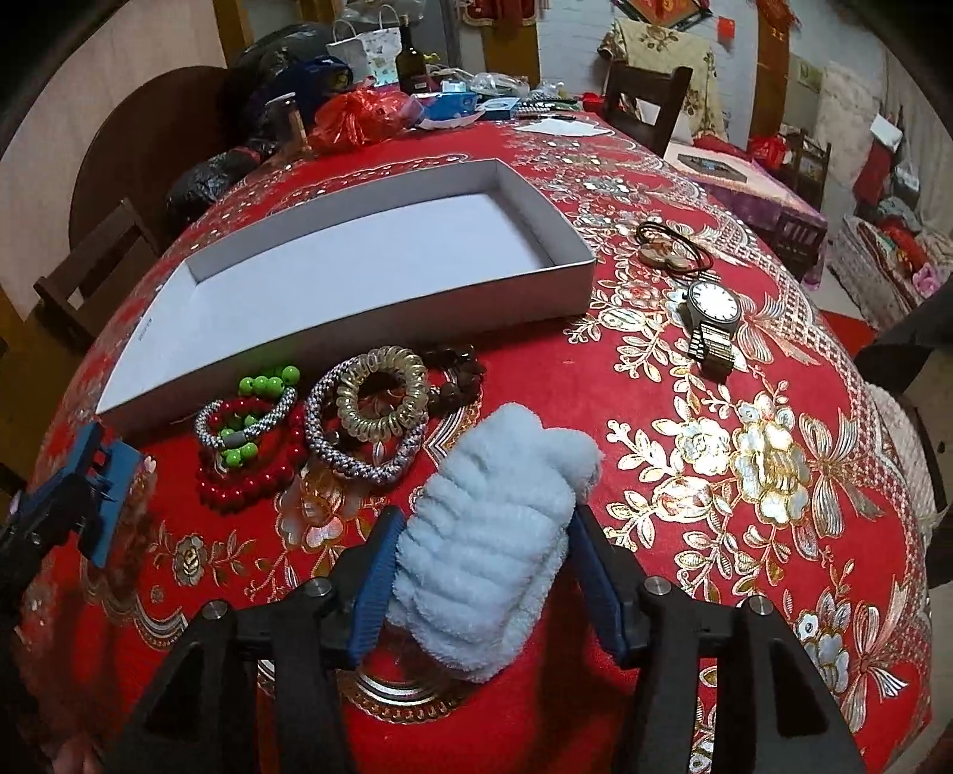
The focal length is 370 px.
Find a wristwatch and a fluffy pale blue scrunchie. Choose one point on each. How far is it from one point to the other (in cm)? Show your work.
Wristwatch: pixel (713, 305), depth ≈ 17.0 cm
Fluffy pale blue scrunchie: pixel (481, 549), depth ≈ 9.2 cm
Offset in the image plane ≈ 16.5 cm
Depth offset = 17.0 - 9.2 = 7.8 cm
Straight-line distance = √(offset in the image plane² + depth offset²) = √(16.5² + 7.8²) = 18.3 cm
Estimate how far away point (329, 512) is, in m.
0.138
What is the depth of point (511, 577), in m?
0.088
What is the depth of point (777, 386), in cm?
15.0
